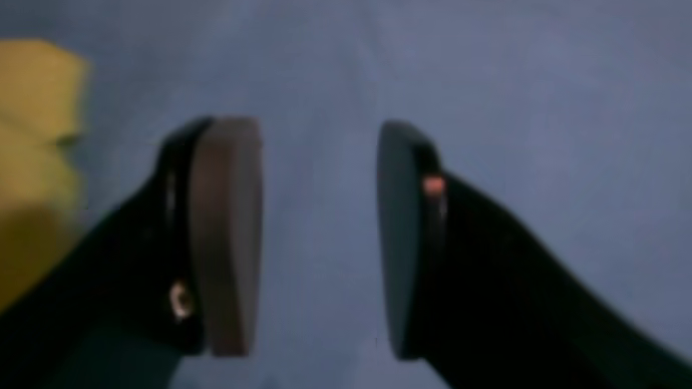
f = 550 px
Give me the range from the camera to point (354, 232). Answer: Somewhere near 8.1 inches.
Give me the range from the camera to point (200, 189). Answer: Somewhere near 3.4 inches.
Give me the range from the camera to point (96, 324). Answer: Somewhere near 2.5 inches.
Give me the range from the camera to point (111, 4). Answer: Somewhere near 8.8 inches.
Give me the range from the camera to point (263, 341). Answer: Somewhere near 7.7 inches.
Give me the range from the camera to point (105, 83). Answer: Somewhere near 8.5 inches.
